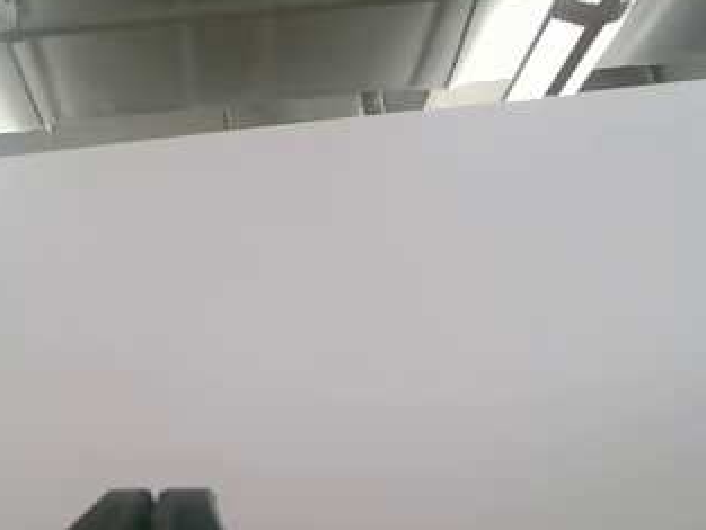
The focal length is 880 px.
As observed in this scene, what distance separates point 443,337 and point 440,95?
74.78 inches

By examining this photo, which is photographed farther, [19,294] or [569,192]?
[569,192]

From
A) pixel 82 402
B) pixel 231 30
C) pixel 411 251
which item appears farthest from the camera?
pixel 231 30

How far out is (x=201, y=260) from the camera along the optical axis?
603mm

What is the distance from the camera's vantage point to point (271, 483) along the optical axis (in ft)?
1.816

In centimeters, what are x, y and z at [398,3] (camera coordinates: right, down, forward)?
(9.4, -57.6, 200.8)

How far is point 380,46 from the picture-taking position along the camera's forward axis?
84.01 inches

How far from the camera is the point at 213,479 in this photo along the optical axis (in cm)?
55.1

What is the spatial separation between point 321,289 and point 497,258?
0.126 meters

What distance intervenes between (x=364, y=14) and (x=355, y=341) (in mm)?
1559

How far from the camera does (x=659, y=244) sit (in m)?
0.639

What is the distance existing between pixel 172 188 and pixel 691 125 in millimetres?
381

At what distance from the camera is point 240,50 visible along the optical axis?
2.090m

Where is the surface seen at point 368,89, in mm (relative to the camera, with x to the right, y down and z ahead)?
(34, -443, 2278)

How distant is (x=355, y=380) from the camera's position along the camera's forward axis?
22.96 inches

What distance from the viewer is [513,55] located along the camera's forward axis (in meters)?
2.266

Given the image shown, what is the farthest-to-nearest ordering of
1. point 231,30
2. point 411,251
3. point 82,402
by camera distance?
point 231,30 > point 411,251 > point 82,402

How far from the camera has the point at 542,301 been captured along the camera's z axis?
24.36 inches

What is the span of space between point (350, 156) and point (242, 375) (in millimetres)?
180

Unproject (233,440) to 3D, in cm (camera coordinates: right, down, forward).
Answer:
(-7.8, 11.4, 56.0)

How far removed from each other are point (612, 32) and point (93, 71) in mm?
1186

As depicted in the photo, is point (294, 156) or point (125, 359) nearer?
point (125, 359)

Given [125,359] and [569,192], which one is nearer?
[125,359]
